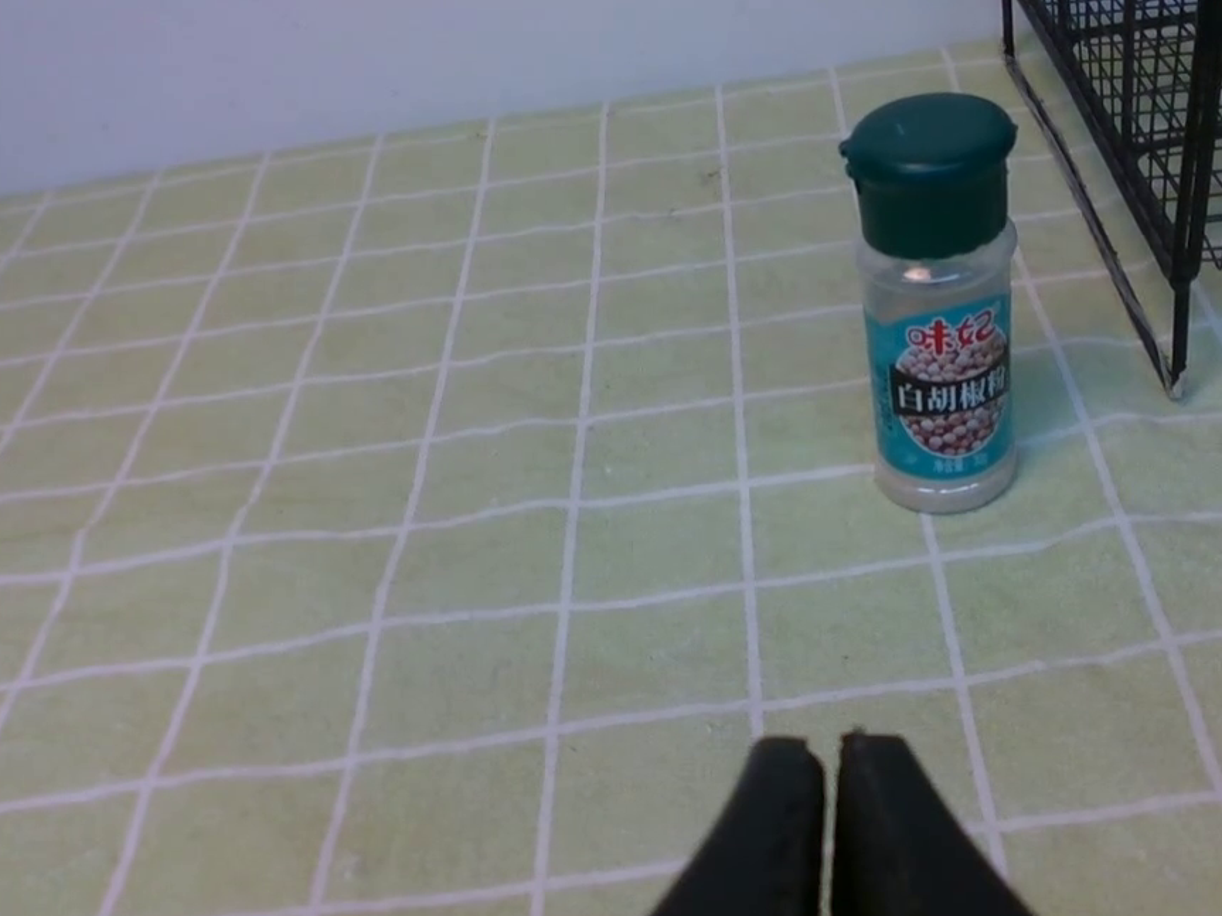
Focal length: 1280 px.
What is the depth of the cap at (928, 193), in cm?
29.7
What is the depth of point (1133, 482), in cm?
33.8
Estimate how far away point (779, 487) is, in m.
0.355
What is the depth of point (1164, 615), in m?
0.304
